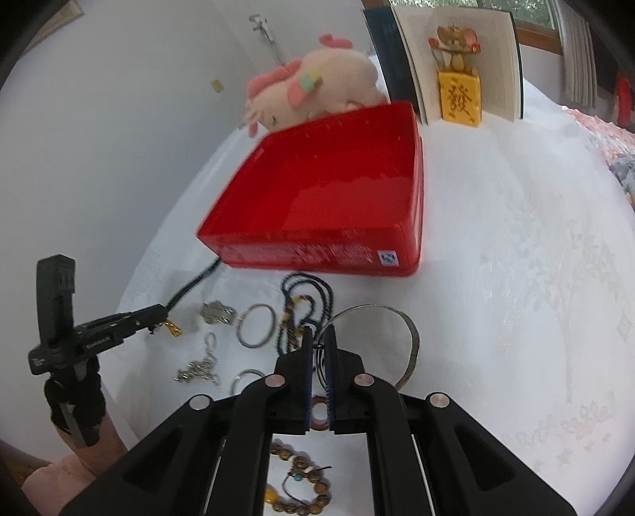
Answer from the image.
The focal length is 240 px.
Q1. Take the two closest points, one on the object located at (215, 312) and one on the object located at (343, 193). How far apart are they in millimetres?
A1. 47

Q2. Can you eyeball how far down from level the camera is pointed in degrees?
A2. 47

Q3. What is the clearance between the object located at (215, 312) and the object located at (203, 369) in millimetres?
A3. 12

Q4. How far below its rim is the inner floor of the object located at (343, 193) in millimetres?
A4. 65

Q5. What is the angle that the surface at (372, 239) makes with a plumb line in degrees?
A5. 3

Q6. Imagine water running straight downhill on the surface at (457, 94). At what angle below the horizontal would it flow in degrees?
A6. 84

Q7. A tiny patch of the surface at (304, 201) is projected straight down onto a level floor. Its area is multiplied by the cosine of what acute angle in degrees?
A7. 0

